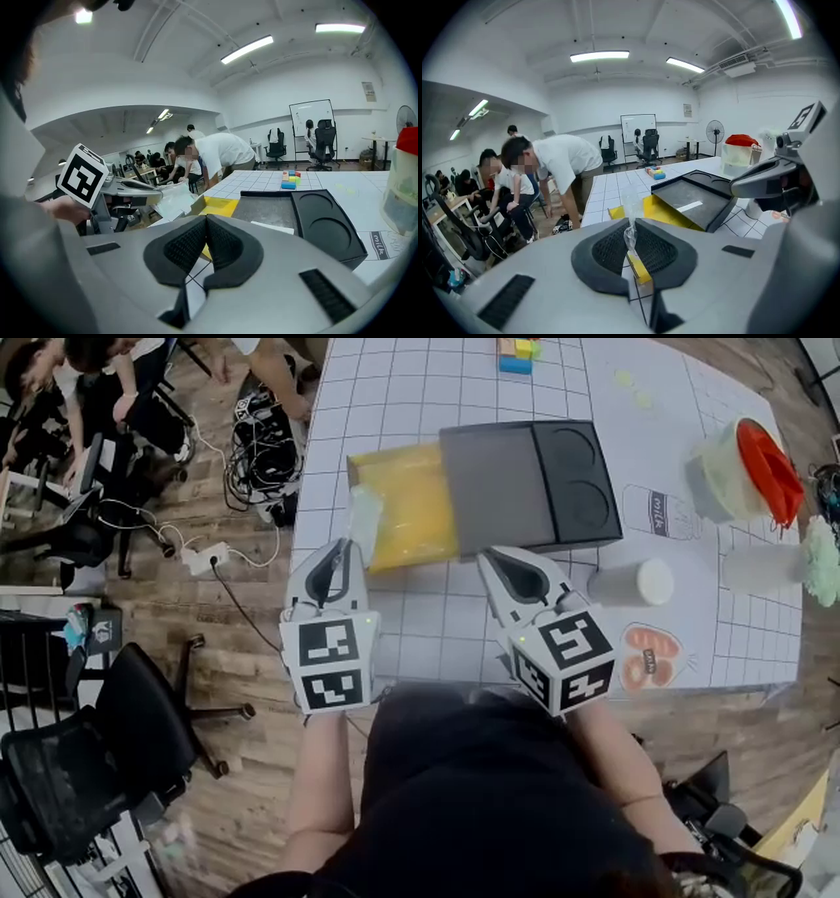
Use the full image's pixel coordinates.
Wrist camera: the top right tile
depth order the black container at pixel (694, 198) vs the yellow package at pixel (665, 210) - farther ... the yellow package
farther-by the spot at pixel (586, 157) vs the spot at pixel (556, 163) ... 0.26 m
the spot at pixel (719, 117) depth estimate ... 2.81 m
